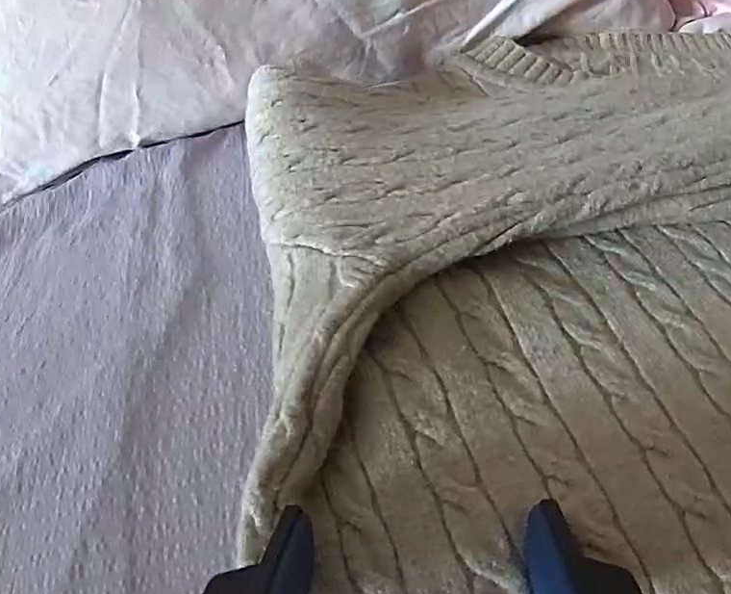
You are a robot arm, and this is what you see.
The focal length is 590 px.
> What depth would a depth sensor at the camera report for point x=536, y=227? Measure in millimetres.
Approximately 180mm.
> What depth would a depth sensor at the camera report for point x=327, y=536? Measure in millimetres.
Approximately 126mm.
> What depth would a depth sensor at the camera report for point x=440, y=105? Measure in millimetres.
Approximately 268mm.
